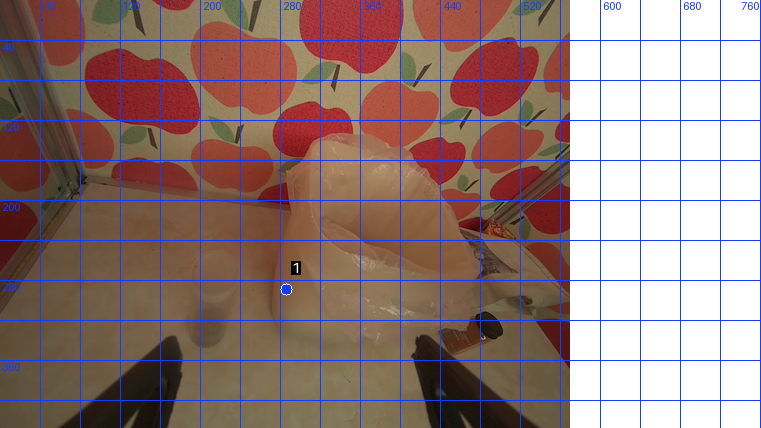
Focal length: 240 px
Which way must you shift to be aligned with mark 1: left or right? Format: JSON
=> {"result": "left"}
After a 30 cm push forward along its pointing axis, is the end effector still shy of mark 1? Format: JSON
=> {"result": false}
